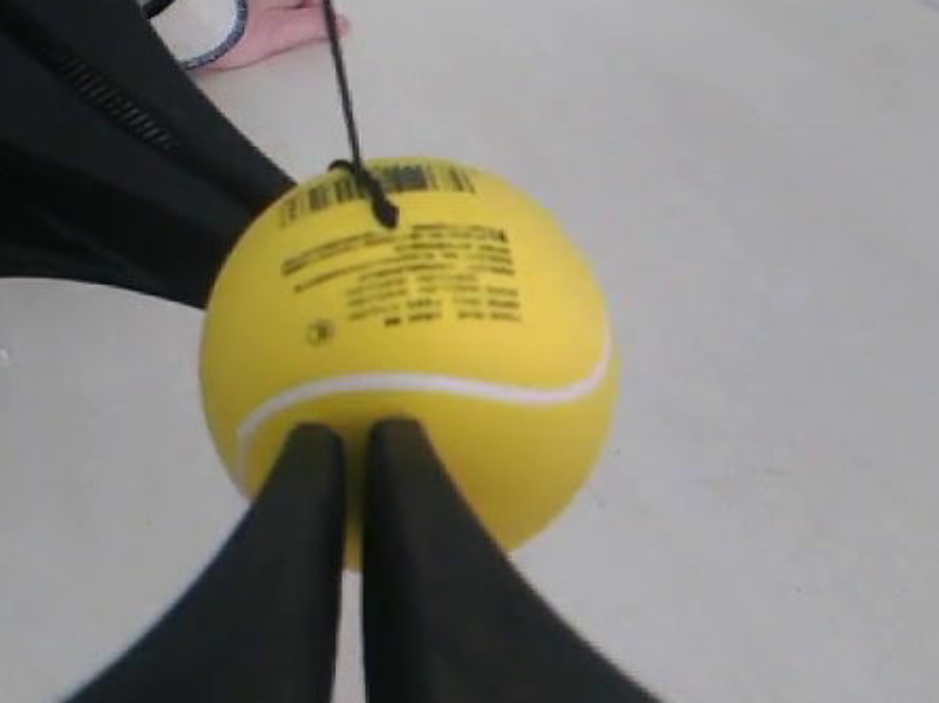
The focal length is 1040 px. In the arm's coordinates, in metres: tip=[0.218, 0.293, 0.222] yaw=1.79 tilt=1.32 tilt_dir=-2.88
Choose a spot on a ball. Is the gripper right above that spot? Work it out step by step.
Ball: at (408, 326)
Spot straight below the gripper: (357, 490)
Offset right in the image: about 0.008 m
Offset up in the image: about 0.007 m
Image right, in the arm's axes = (cos(yaw), sin(yaw)) = (cos(1.79), sin(1.79)) = (-0.217, 0.976)
Image up, in the arm's axes = (-sin(yaw), cos(yaw)) = (-0.976, -0.217)
Move = offset right * image right + offset up * image up = 0.008 * (-0.217, 0.976) + 0.007 * (-0.976, -0.217) = (-0.009, 0.006) m
Target = tip + move = (0.218, 0.293) + (-0.009, 0.006) = (0.209, 0.299) m
Distance to move = sqrt((-0.009)^2 + 0.006^2) = 0.011 m
Lined up (within 0.02 m)? 0.011 < 0.02, so yes
